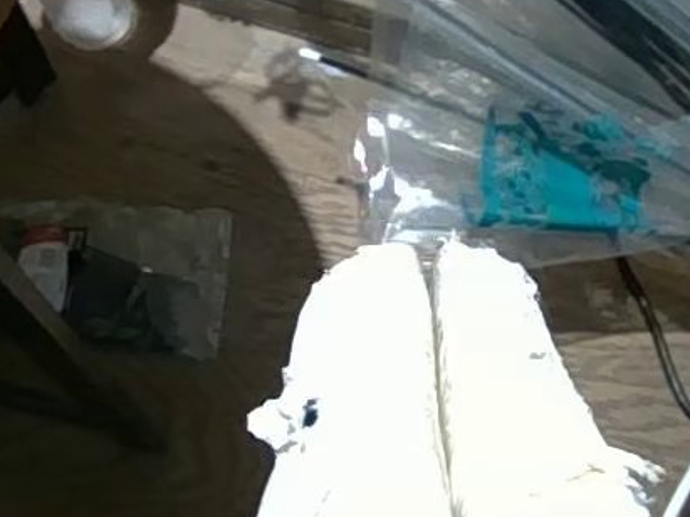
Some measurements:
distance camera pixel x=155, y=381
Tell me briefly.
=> Somewhere near 68.6cm.
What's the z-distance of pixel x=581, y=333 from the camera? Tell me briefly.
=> Looks like 68.9cm.
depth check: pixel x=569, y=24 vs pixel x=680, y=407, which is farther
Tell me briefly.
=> Pixel x=680, y=407, by depth.
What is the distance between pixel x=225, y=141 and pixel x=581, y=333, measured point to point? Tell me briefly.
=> I get 27.7cm.
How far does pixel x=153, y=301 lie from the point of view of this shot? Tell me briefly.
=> That's 70.5cm.
